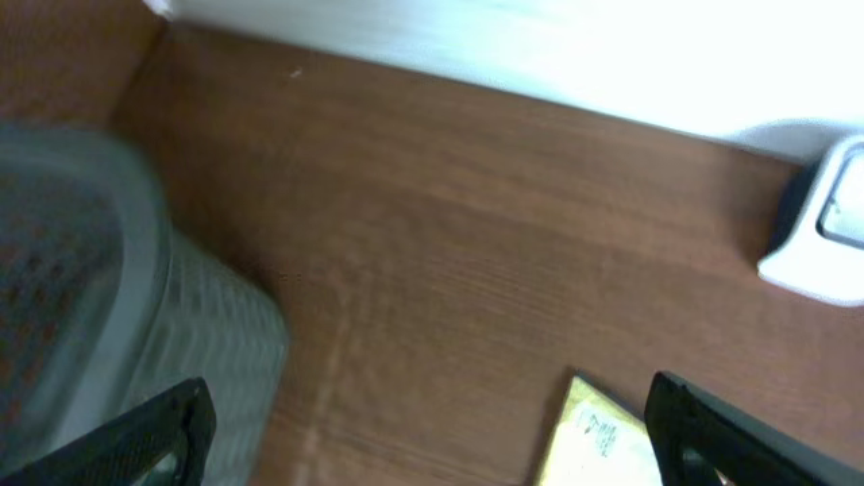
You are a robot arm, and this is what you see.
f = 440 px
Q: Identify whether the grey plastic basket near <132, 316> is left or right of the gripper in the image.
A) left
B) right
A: A) left
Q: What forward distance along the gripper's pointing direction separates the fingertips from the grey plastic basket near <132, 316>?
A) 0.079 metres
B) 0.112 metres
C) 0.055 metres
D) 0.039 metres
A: A) 0.079 metres
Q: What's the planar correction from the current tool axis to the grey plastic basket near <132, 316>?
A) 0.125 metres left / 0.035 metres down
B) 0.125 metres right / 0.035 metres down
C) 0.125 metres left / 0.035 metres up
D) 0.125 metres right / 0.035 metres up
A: A) 0.125 metres left / 0.035 metres down
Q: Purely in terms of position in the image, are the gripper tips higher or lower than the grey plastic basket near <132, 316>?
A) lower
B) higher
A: A) lower
